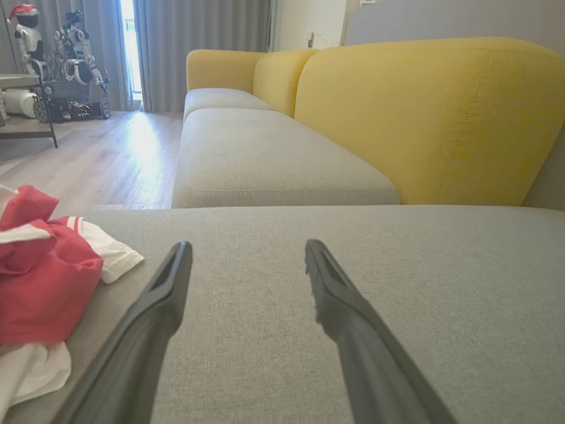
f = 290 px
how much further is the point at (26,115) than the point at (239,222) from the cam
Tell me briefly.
2.16 m farther.
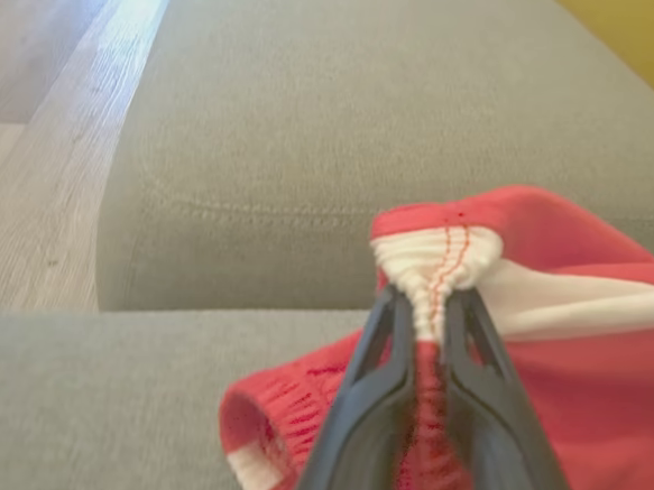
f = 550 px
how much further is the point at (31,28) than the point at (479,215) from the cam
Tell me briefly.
1.22 m farther.
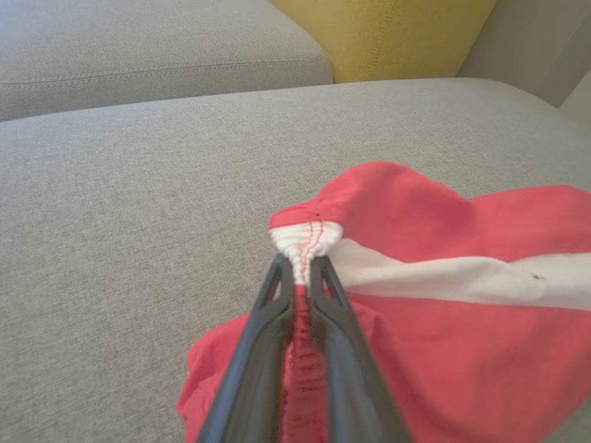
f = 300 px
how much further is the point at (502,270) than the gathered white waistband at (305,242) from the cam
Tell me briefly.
0.04 m farther.
